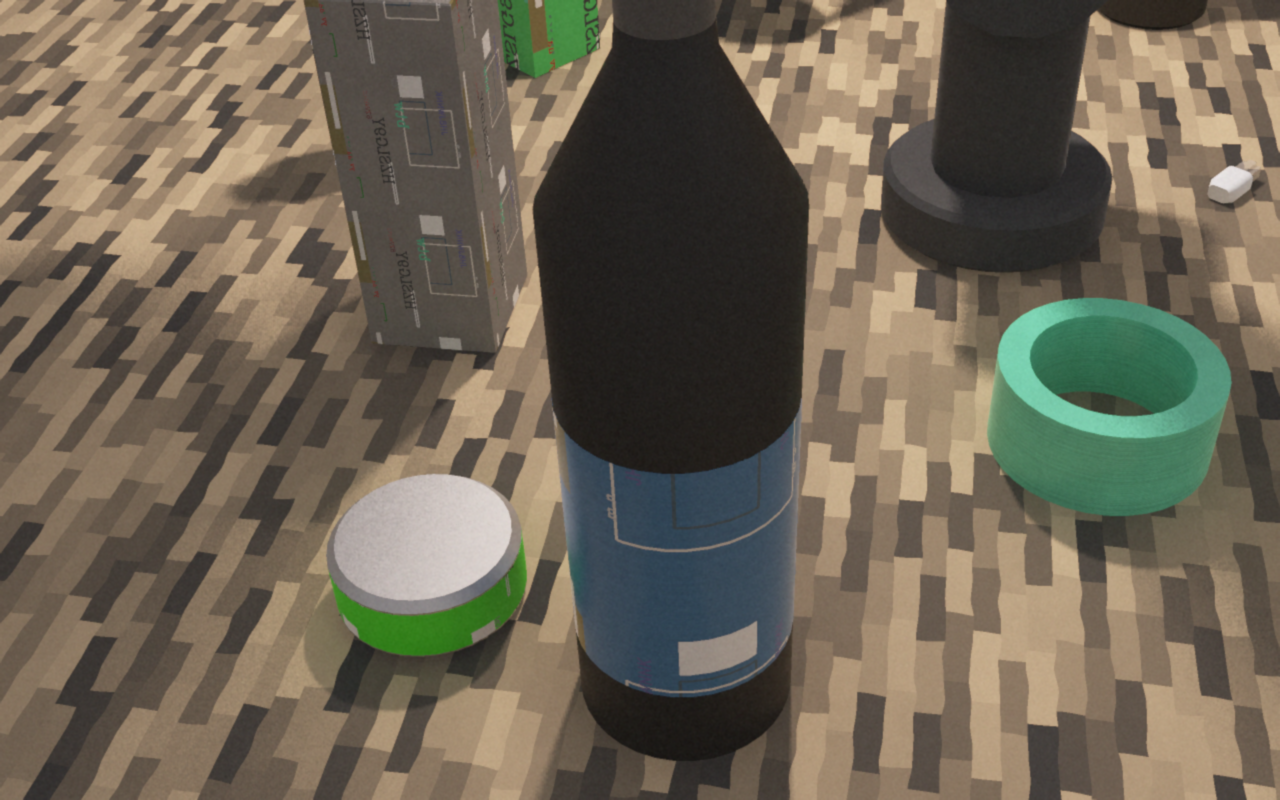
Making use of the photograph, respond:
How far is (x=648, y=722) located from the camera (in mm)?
568

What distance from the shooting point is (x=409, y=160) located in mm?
717

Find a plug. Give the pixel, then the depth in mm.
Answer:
[1233,182], 865 mm

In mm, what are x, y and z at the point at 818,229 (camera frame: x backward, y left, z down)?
(-868, -106, -101)

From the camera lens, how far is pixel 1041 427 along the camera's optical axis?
0.663 metres

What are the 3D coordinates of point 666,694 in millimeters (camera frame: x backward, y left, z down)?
(-554, -10, 112)

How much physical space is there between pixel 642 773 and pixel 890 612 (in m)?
0.135

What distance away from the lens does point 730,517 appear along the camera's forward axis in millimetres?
498

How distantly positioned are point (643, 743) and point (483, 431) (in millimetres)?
216

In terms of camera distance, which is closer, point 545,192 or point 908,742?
point 545,192

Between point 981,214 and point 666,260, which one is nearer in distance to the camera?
point 666,260

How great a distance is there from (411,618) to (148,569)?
14.9cm

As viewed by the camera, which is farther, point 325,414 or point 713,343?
point 325,414

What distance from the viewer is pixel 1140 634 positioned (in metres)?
0.620

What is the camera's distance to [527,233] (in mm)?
877

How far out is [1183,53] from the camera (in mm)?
1019

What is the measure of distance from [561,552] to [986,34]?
354 millimetres

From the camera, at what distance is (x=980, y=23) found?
29.27 inches
